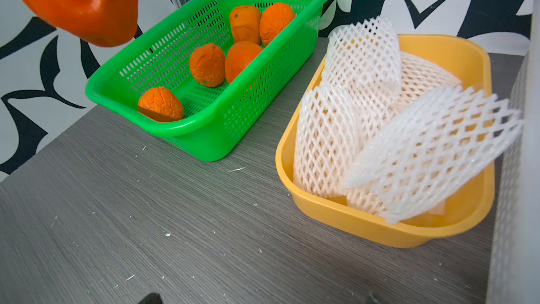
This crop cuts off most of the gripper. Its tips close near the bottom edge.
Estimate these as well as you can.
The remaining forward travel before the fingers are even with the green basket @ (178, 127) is 6 inches.
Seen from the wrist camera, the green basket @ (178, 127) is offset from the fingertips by 4 inches left.
